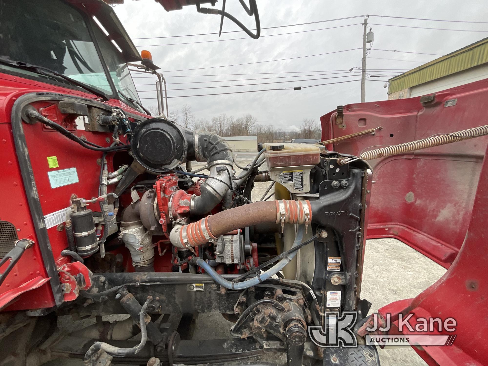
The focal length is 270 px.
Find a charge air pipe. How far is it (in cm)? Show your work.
Location: (240, 221)
Opposite edges: (169, 236), (310, 206)
Size in pixels = √((310 - 169)² + (236 - 206)²) = 144 px
Physical size ≈ 56.7 cm
Depth = focal length × physical size / size in pixels = 270 × 56.7 / 144 = 106.3 cm
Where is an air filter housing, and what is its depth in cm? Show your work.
Location: (159, 145)
Opposite edges: (132, 132), (186, 156)
Size in pixels = √((186 - 132)² + (156 - 132)²) = 59 px
Physical size ≈ 28.3 cm
Depth = focal length × physical size / size in pixels = 270 × 28.3 / 59 = 129.5 cm
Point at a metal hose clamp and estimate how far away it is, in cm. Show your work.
Location: (281, 214)
Opposite edges: (281, 199), (281, 232)
Size in pixels = 232 - 199 = 33 px
Physical size ≈ 12.7 cm
Depth = focal length × physical size / size in pixels = 270 × 12.7 / 33 = 103.9 cm
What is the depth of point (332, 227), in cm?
106.7
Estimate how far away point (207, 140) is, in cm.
145.3
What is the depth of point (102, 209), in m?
1.166
